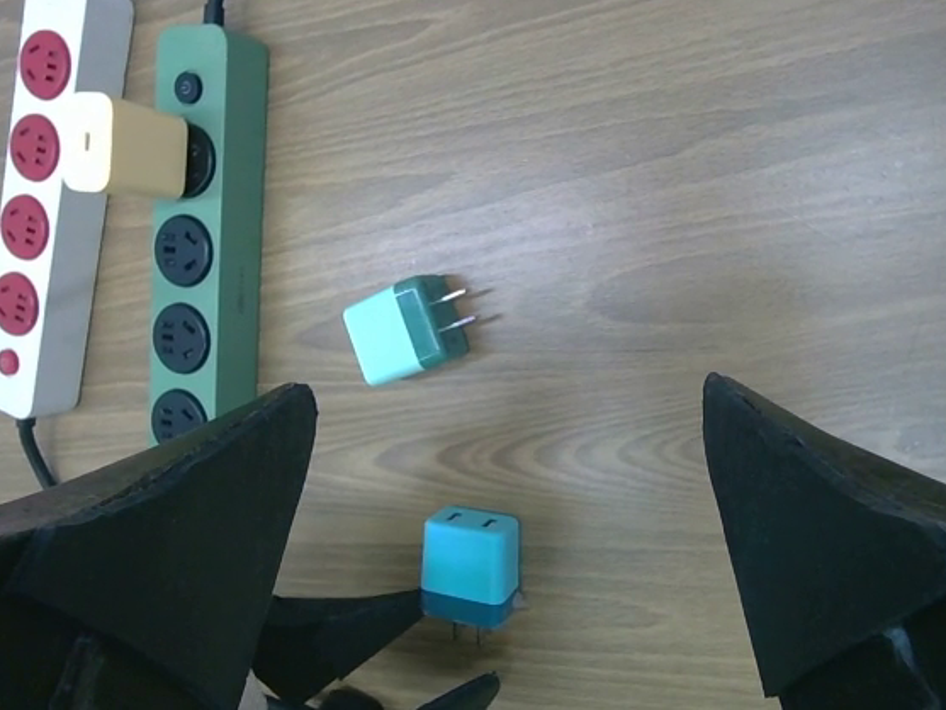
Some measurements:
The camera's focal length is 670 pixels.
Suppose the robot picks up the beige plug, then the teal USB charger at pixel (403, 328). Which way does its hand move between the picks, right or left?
right

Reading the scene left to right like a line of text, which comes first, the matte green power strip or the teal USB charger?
the matte green power strip

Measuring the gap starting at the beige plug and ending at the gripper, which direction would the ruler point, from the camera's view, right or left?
right

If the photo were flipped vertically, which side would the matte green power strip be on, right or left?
left

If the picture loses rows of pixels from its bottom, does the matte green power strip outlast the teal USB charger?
yes

